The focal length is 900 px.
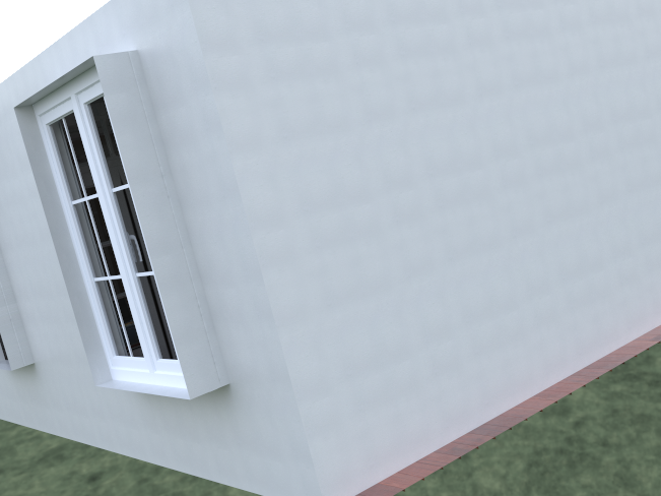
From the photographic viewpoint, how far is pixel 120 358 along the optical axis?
6321mm

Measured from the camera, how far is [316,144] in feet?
16.2

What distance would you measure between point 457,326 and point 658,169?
7.90 ft

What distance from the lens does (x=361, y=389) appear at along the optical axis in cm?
501

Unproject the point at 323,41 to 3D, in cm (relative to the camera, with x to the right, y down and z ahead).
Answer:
(-4, -115, 502)

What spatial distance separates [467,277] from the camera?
5522 mm

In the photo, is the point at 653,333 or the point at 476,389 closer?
the point at 476,389

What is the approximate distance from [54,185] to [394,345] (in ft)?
9.03

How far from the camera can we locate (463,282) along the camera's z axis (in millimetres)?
5497

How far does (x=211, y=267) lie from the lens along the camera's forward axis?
514 cm

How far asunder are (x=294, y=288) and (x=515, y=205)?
1.78 metres

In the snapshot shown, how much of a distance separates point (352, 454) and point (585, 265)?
228cm

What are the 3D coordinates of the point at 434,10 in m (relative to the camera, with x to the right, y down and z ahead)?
(0.64, -1.47, 5.51)

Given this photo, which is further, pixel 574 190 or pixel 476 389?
pixel 574 190

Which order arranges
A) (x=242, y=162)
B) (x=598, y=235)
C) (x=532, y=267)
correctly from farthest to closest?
(x=598, y=235) > (x=532, y=267) > (x=242, y=162)

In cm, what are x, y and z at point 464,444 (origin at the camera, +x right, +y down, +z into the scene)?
(79, 115, 525)

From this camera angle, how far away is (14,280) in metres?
8.22

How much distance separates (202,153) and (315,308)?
3.36ft

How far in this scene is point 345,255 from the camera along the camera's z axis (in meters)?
5.02

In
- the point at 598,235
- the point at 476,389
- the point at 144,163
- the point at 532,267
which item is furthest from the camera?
the point at 598,235

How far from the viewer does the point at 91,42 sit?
221 inches

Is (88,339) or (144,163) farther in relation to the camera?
(88,339)

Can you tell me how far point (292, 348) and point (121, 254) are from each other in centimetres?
158
